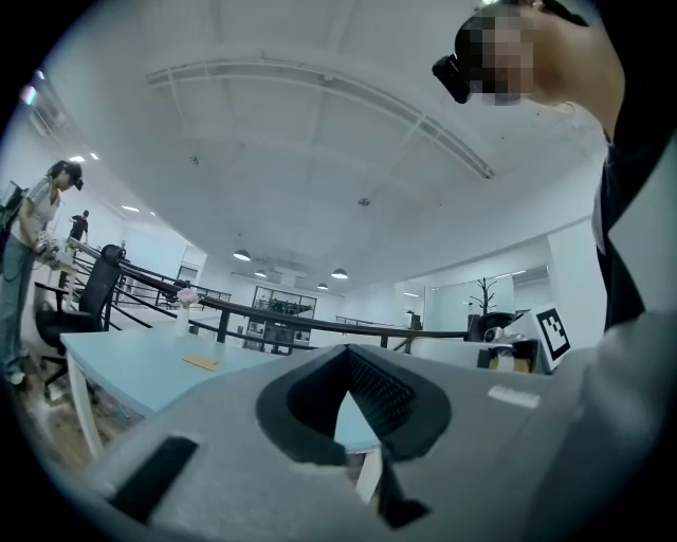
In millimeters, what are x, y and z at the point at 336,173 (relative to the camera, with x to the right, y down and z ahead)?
(-108, -1966, 3040)

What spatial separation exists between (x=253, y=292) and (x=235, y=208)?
379.5 cm

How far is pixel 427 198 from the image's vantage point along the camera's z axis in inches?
128.72

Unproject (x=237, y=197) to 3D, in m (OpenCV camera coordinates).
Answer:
(-2.857, -1.926, 3.721)

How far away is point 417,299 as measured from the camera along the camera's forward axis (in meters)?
5.23

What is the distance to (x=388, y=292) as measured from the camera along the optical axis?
501.7 centimetres

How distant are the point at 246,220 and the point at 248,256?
119.7 centimetres

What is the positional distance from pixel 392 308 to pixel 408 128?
4.48 metres

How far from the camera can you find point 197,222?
3456mm

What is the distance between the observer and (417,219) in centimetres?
394.4

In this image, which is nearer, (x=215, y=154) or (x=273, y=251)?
(x=215, y=154)

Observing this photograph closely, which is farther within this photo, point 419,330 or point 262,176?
point 262,176

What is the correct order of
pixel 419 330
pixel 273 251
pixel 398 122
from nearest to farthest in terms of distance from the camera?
pixel 419 330 → pixel 398 122 → pixel 273 251

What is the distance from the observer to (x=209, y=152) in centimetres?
243.0

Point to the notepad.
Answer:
(199, 361)

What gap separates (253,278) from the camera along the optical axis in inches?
260.33

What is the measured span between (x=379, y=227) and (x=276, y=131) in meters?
3.40

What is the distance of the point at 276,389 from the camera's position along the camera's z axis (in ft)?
0.21
